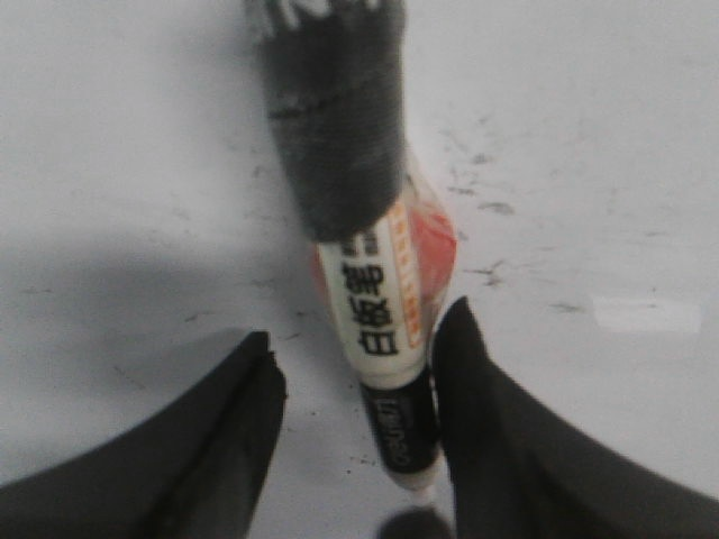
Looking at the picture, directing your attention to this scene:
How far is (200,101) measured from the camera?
10.6 centimetres

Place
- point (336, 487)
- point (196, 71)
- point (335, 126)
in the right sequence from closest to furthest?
point (335, 126) < point (196, 71) < point (336, 487)

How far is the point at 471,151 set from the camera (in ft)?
0.351

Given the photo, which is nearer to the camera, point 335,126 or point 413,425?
point 335,126

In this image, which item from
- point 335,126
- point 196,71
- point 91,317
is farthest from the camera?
point 91,317

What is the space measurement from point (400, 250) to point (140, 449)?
0.049 m

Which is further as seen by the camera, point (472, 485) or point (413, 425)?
point (413, 425)

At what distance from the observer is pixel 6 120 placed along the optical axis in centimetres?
11.2

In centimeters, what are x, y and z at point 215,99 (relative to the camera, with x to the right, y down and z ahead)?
(-2.8, -2.8, 10.6)

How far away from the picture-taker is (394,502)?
0.167 meters

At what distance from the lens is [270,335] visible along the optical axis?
0.445 ft

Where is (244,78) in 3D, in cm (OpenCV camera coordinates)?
(-2.2, -3.1, 10.3)

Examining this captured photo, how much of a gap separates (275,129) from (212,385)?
4.6 centimetres

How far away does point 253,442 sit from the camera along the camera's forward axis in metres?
0.102

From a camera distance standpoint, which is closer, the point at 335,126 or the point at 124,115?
the point at 335,126

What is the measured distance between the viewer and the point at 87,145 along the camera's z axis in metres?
0.113

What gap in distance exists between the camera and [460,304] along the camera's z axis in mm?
122

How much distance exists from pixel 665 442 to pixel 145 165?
0.145 meters

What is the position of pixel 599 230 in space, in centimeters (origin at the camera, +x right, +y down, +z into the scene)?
(4.9, -0.3, 11.4)

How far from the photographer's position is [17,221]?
125 mm

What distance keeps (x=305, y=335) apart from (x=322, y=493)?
0.063 metres

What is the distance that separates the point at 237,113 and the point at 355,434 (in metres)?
0.093

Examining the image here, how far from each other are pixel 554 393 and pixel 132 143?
4.48 inches
